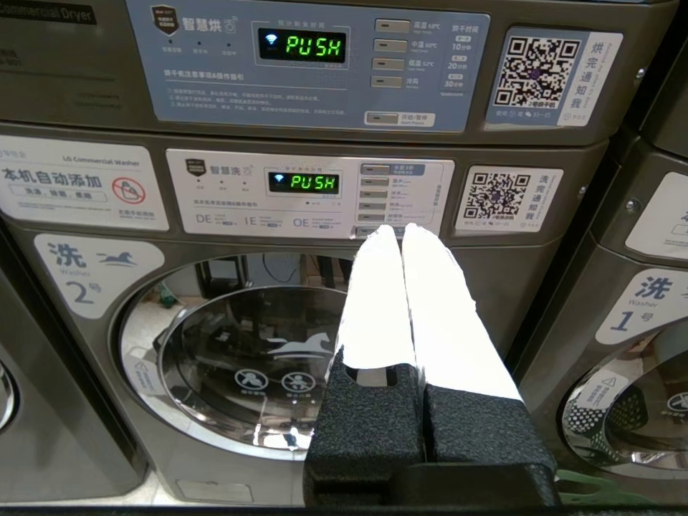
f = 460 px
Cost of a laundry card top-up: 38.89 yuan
(1) So is the spot at pixel (599, 322) further from the camera than 0.5 m, would you say?
Solution: yes
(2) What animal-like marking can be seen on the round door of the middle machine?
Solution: There is a pale silhouette of a running horse on the door.
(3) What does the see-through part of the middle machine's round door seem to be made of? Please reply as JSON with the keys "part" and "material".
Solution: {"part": "see-through part of the round door", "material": "glass or clear plastic"}
(4) Which of the spot at pixel (675, 261) and the spot at pixel (67, 479) is at the front, depth-wise?
Solution: the spot at pixel (675, 261)
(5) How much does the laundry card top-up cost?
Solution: 38.89 yuan
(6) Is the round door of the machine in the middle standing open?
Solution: No, the round door is closed.
(7) the depth at the spot near (585, 482)?
Solution: ~0.89 m
